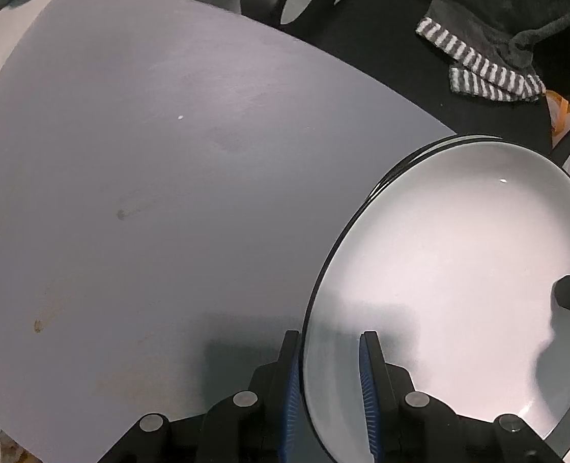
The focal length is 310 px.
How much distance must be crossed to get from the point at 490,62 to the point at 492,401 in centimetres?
49.8

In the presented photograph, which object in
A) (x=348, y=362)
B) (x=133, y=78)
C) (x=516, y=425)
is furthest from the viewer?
(x=133, y=78)

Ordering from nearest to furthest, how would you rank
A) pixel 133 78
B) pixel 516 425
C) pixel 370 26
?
1. pixel 516 425
2. pixel 133 78
3. pixel 370 26

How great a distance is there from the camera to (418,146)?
17.4cm

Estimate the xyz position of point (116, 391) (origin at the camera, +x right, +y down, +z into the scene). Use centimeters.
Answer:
(-11.6, 10.0, 16.6)

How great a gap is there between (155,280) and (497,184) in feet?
0.607

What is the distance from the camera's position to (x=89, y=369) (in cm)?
16.5

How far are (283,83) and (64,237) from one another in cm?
16.3

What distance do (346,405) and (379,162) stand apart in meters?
0.132

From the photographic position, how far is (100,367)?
6.51 inches

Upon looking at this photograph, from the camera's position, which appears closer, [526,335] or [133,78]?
[526,335]

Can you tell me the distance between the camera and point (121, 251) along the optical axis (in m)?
0.166

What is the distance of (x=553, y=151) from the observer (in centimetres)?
39.7

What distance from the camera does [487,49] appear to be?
373mm

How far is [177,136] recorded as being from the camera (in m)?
0.166

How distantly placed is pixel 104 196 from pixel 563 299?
0.271m

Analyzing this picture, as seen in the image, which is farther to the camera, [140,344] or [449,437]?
[140,344]

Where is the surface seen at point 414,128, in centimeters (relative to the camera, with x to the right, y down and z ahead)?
(7.7, -6.5, 17.4)

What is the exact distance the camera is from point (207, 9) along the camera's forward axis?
6.46 inches

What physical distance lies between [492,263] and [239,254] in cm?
13.4

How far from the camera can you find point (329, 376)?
11.9 cm

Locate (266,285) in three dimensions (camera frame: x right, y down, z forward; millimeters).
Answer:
(-10, 29, 171)
